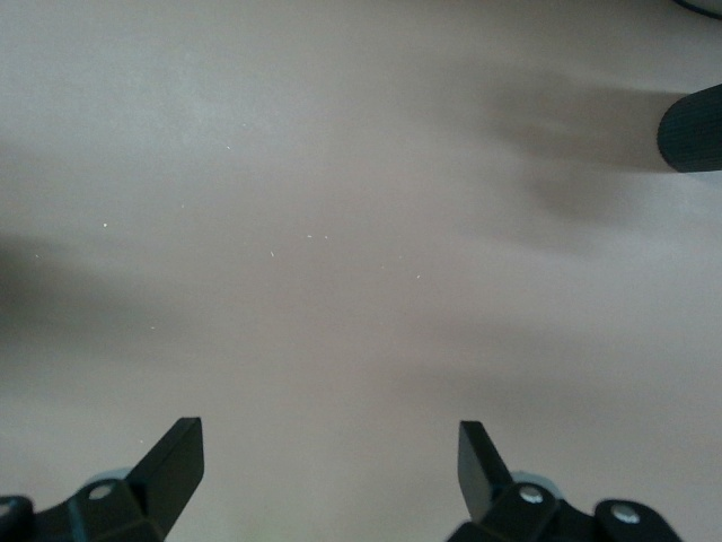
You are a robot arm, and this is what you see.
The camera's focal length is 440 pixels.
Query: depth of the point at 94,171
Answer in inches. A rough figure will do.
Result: Approx. 22 in
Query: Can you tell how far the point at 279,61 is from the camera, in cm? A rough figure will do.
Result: Approx. 53 cm
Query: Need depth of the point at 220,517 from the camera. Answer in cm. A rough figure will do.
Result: Approx. 64 cm
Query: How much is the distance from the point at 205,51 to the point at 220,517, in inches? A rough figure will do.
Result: Approx. 25 in
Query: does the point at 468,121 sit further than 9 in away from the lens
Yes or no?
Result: Yes
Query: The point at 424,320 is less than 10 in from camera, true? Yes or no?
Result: No
